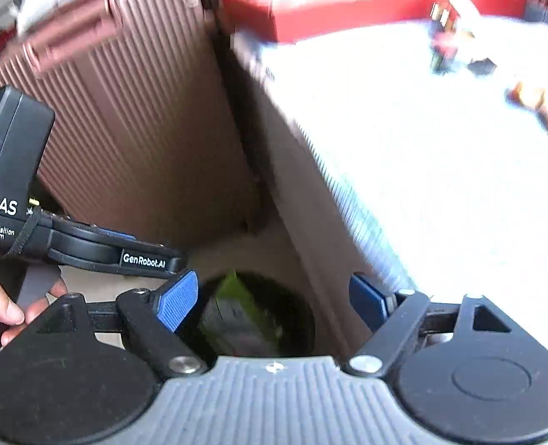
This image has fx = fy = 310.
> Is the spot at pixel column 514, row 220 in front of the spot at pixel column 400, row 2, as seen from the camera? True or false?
True
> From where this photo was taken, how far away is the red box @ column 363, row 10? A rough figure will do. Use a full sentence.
The camera sees the red box @ column 363, row 10 at a depth of 29 cm.
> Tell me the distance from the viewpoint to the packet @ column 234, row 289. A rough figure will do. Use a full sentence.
The packet @ column 234, row 289 appears at a camera distance of 58 cm.
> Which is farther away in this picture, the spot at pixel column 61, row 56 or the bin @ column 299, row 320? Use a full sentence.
Out of the spot at pixel column 61, row 56 and the bin @ column 299, row 320, the one further from the camera is the bin @ column 299, row 320.
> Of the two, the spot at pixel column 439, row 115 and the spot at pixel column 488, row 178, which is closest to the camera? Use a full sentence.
The spot at pixel column 439, row 115 and the spot at pixel column 488, row 178 differ in depth, and the closer of them is the spot at pixel column 488, row 178.
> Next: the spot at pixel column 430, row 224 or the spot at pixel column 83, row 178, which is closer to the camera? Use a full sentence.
Between the spot at pixel column 430, row 224 and the spot at pixel column 83, row 178, the one that comes first in depth is the spot at pixel column 430, row 224.
